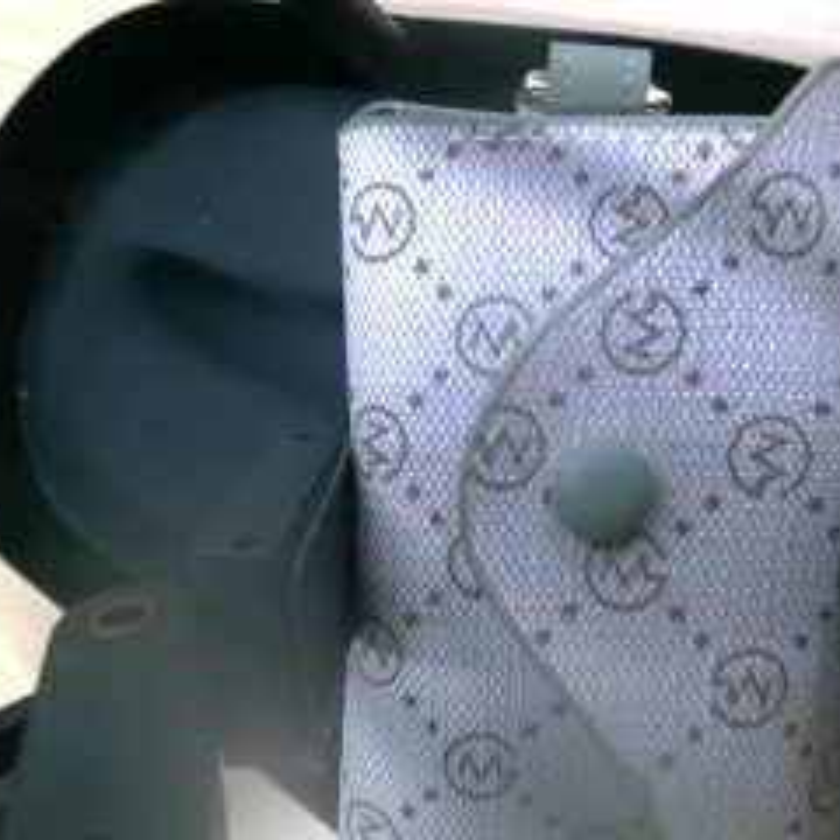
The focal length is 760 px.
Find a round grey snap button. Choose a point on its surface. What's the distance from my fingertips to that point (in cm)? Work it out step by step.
Where the fingertips would meet: at (576, 463), depth ~ 11.2 cm
Round grey snap button: at (603, 488), depth ~ 7.7 cm
Ahead = object depth - fingertip depth = 7.7 - 11.2 = -3.5 cm
Right of the fingertips ~ 0.0 cm
Down from the fingertips ~ 0.0 cm
Total distance = sqrt(ahead**2 + right**2 + down**2) = sqrt((-3.5)**2 + 0.0**2 + 0.0**2) = 3.5 cm
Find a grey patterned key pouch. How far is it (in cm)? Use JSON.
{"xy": [614, 257], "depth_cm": 7.6}
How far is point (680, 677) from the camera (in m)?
0.08
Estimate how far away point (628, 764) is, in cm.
8.2
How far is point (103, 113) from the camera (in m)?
0.24
